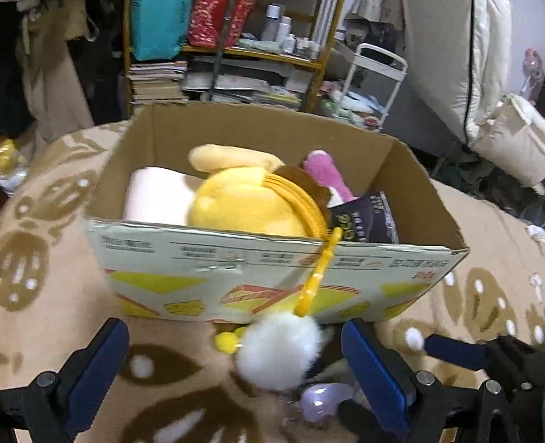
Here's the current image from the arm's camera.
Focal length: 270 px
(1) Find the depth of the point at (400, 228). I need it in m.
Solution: 0.246
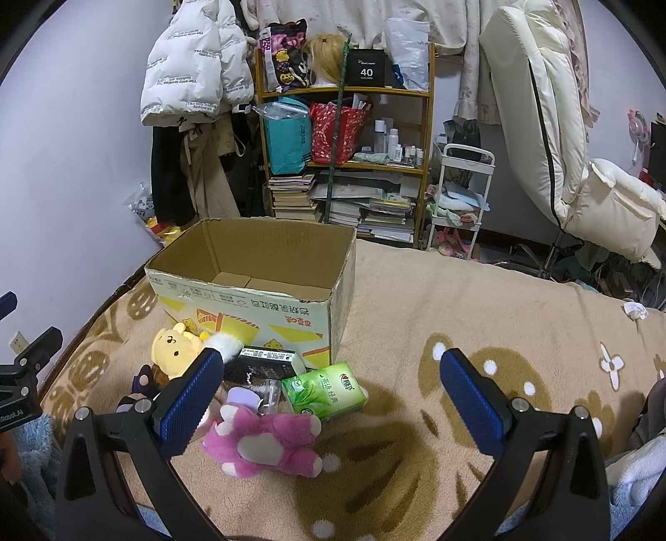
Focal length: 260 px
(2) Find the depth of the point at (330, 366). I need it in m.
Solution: 0.265
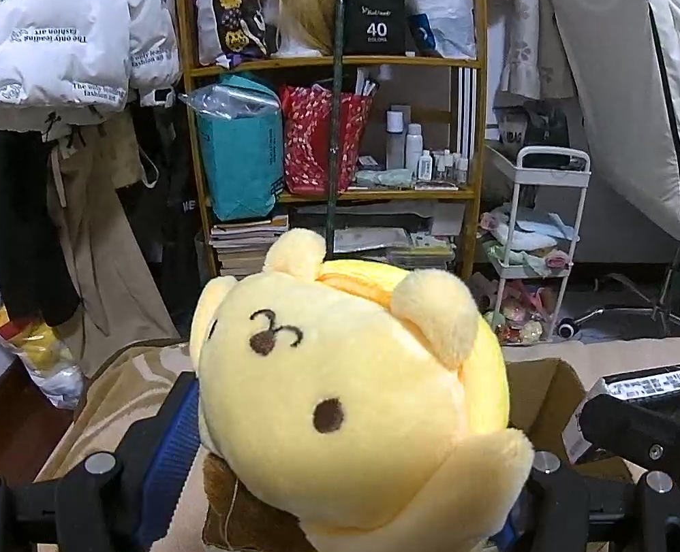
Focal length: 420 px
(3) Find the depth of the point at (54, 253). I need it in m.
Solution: 0.778
